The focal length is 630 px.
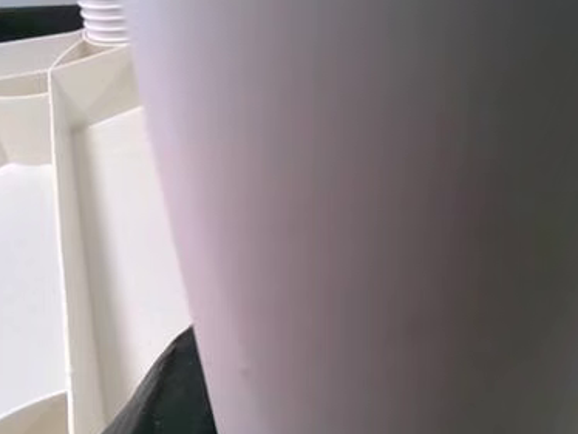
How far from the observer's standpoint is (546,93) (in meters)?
0.042

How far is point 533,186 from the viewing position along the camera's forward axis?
0.044m

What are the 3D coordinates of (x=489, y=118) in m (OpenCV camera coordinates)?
(0.014, -0.007, 0.043)

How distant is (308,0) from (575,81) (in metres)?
0.019

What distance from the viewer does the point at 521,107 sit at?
42mm

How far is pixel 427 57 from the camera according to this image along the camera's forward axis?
42 mm

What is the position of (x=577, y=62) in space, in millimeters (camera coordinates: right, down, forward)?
(19, -10, 41)

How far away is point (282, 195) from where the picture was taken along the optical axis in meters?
0.049

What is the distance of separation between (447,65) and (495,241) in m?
0.014

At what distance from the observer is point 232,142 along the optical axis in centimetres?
5.0

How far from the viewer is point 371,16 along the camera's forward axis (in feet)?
0.137

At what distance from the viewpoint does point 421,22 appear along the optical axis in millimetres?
41

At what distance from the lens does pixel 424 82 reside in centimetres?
4.3

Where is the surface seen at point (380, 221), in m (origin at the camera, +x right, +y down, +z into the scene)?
(0.007, 0.000, 0.047)

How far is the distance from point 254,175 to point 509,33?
21mm
